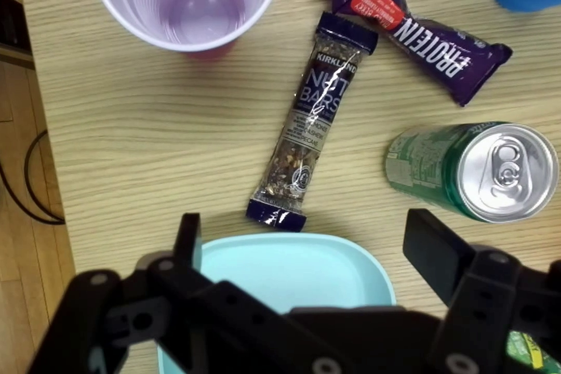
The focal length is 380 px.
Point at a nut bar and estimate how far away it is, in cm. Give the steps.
Location: (306, 114)
Opposite edges: (272, 226), (352, 21)
Size in the image = sqrt((352 - 272)^2 + (226 - 21)^2) = 220 px
True size: about 16.7 cm
Depth = focal length * true size / size in the image = 380 * 16.7 / 220 = 28.8 cm
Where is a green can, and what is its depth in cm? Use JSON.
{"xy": [506, 174], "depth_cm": 20.4}
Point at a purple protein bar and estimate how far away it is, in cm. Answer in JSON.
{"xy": [436, 51], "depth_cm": 27.7}
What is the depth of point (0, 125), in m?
1.074
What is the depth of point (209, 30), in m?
0.291
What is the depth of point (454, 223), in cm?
31.8
